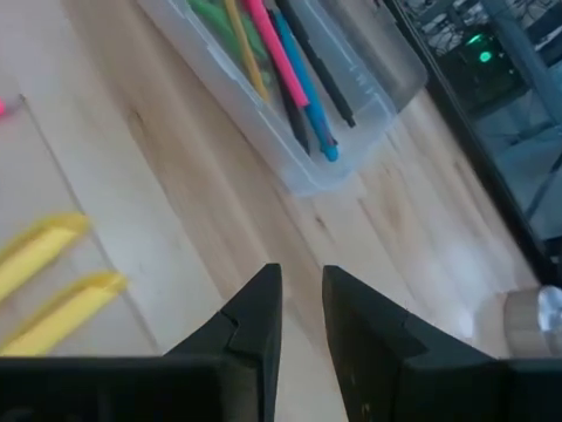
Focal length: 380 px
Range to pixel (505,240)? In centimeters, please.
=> Looks like 46.8 cm.
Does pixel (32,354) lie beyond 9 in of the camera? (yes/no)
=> no
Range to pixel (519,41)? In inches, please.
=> 96.3 in.
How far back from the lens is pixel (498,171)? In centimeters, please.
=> Pixel (498,171) sits about 48.4 cm away.
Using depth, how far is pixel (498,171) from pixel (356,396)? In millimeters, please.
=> Just about 488 mm.
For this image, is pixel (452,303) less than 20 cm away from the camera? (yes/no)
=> no
